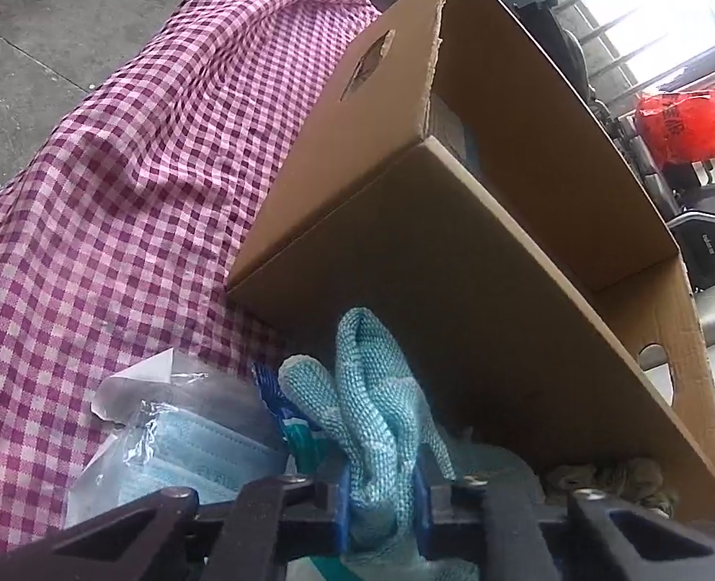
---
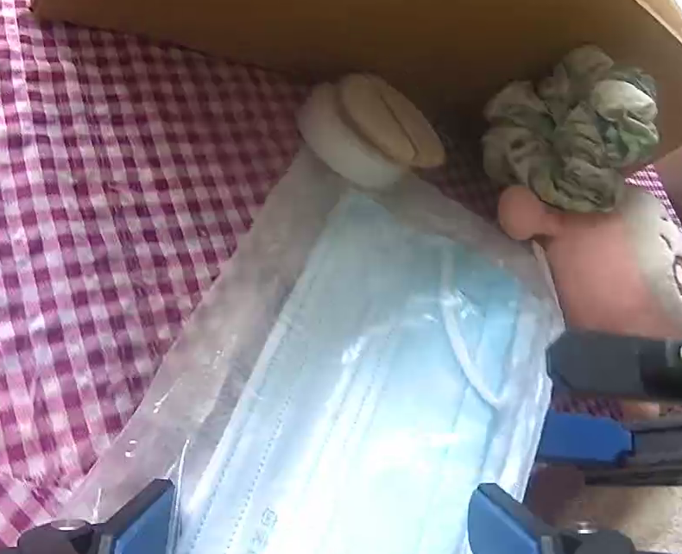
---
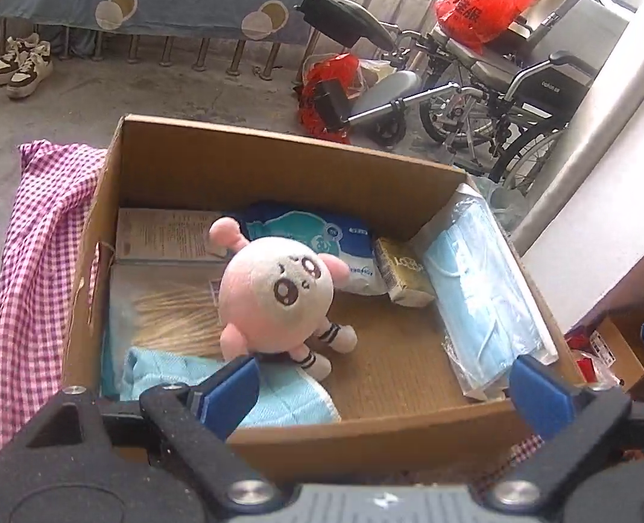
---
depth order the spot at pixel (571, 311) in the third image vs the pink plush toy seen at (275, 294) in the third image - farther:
The spot at pixel (571, 311) in the third image.
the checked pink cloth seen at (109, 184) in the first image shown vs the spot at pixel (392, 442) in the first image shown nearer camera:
The spot at pixel (392, 442) in the first image shown.
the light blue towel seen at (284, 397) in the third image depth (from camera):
13 in.
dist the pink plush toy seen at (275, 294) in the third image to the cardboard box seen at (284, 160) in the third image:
6 in.
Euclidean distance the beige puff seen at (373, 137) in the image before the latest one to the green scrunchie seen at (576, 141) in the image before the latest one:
4 in.
